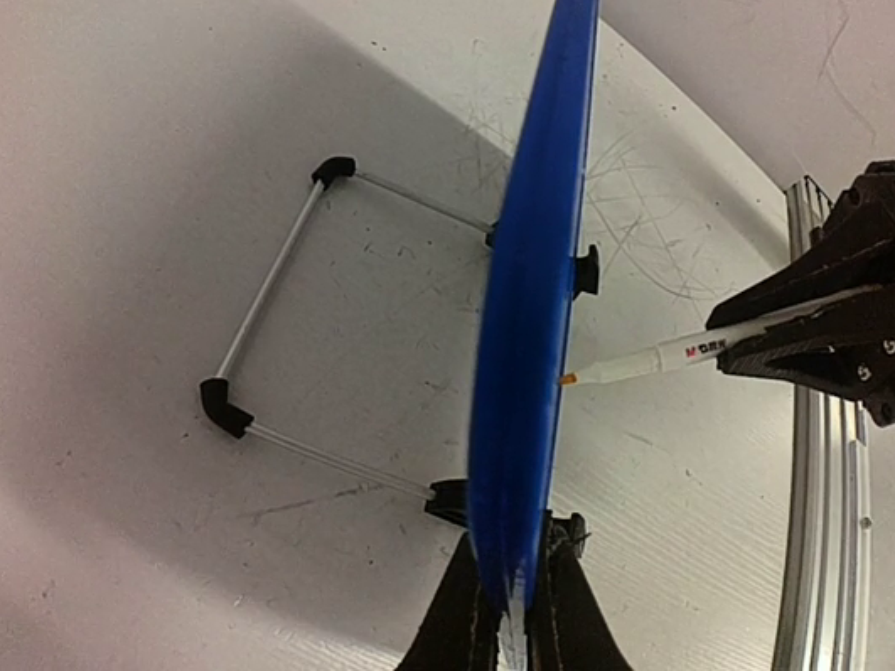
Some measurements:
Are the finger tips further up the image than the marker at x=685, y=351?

no

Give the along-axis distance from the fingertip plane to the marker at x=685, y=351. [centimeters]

about 10.1 cm

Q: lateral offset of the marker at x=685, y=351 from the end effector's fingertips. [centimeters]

5.9 cm to the right

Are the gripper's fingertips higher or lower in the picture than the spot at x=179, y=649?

higher

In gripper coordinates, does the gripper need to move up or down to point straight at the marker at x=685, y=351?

down

